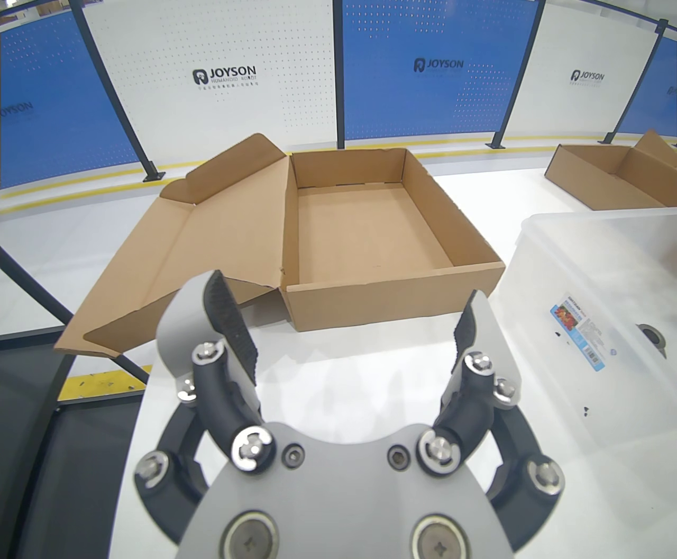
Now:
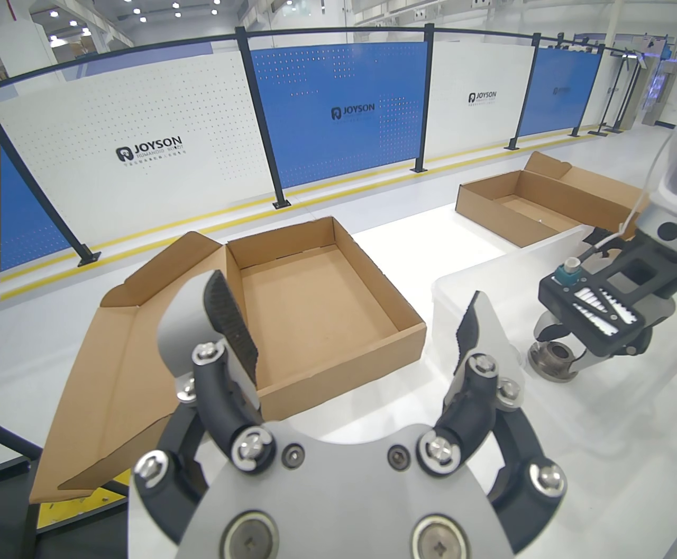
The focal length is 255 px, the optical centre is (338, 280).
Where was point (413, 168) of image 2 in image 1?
[490, 143]
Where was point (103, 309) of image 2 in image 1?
[162, 199]
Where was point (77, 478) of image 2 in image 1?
[107, 329]
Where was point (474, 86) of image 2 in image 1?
[580, 63]
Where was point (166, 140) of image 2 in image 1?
[241, 68]
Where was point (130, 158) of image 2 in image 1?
[205, 81]
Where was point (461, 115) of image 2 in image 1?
[558, 94]
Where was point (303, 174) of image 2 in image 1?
[370, 128]
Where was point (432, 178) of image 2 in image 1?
[509, 157]
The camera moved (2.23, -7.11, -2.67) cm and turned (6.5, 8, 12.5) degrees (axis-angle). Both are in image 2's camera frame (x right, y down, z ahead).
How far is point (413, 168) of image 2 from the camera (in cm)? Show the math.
Match in image 1: (490, 143)
Lens distortion: small
With the camera's turn undone = (490, 143) rotated by (-6.5, -8, -12.5) degrees = (413, 163)
Shift in y = 163 - 168 = -5 px, too small to triangulate
Estimated depth: about 243.1 cm
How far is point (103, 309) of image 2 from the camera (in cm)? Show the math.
Match in image 1: (162, 199)
Lens distortion: too large to triangulate
Estimated depth: about 44.7 cm
